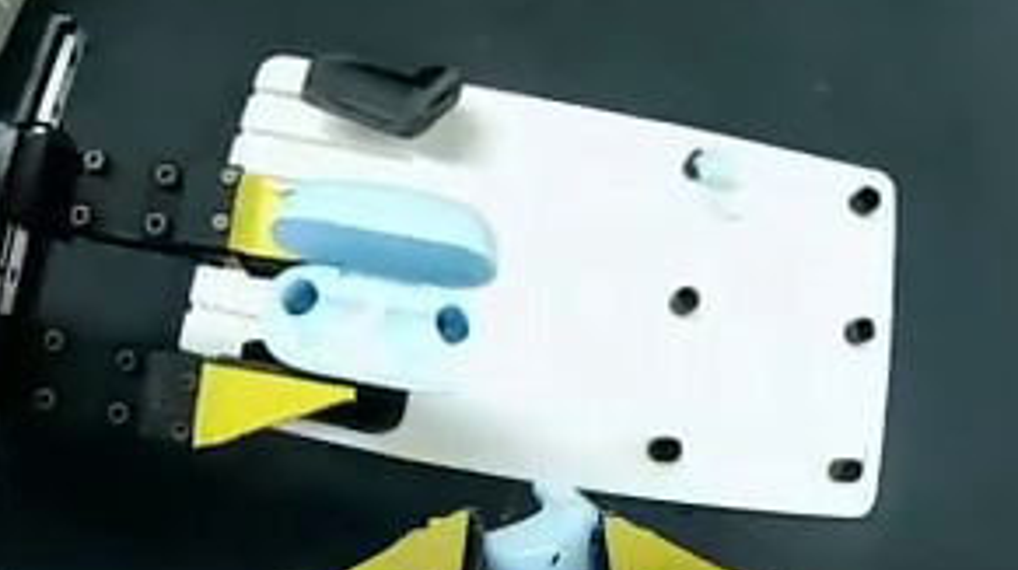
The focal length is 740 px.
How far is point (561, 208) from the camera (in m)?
0.30
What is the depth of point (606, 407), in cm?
28.4
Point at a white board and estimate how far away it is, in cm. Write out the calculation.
Pixel: (589, 368)
Endpoints: (528, 477), (588, 111)
Span in the image = √((588 - 528)² + (477 - 111)²) = 371 px
Actual span ≈ 15.6 cm
Depth = focal length × actual span / span in the image = 740 × 15.6 / 371 = 31.1 cm
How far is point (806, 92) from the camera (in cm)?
34.1
